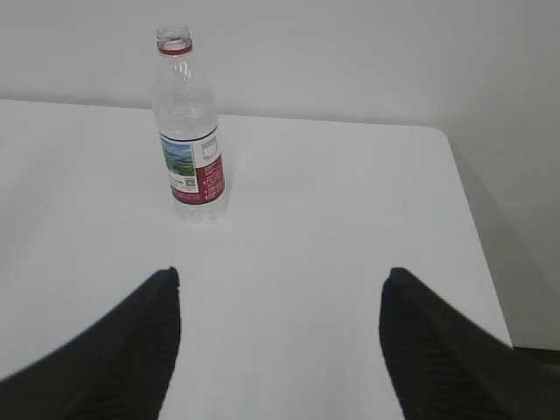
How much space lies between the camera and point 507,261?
2.917ft

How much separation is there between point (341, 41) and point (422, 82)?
0.137 m

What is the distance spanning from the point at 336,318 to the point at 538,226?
0.579 metres

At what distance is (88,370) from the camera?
7.1 centimetres

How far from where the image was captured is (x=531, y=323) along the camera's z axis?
103.3 centimetres

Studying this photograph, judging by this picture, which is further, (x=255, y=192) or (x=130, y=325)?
(x=255, y=192)

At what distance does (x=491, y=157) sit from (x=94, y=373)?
754mm

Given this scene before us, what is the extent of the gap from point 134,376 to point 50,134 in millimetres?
655

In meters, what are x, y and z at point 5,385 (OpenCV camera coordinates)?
(-0.043, 0.030, 0.067)

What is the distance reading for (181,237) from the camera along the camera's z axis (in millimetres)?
502

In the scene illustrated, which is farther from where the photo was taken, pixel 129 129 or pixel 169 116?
pixel 129 129

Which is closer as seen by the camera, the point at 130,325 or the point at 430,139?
the point at 130,325

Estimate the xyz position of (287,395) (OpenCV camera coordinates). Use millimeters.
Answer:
(5, 173, 371)

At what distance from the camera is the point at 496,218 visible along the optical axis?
0.809 metres

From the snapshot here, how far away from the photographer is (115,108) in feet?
2.302

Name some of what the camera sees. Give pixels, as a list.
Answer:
- water bottle (189, 126)

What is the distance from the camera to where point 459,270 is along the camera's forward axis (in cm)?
47.0

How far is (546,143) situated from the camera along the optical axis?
2.244 ft
